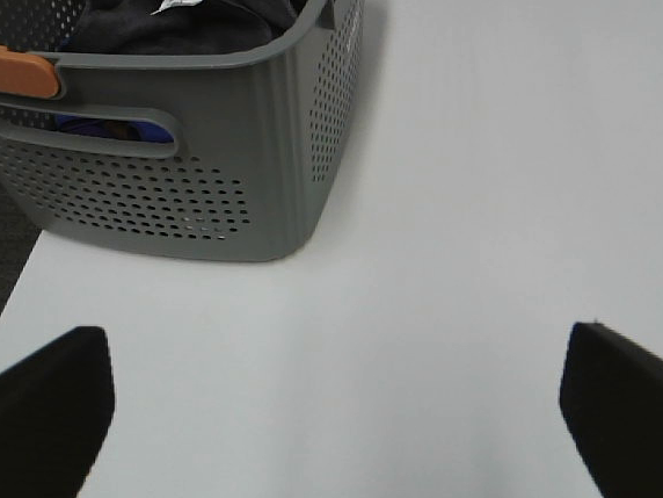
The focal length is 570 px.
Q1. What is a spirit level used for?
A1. It is used to check whether a surface is perfectly horizontal or vertical.

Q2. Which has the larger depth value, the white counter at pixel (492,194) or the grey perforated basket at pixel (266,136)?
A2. The white counter is deeper.

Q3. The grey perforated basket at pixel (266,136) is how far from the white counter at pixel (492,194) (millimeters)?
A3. 224 millimeters or so.

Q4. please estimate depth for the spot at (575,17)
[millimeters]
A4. The camera is 611 millimeters from the spot at (575,17).

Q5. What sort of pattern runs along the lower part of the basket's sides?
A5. It has rows of small holes.

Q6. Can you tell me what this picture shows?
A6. A grey plastic basket with dark fabric inside stands on a plain white surface, with two black gripper fingers poking in at the lower corners.

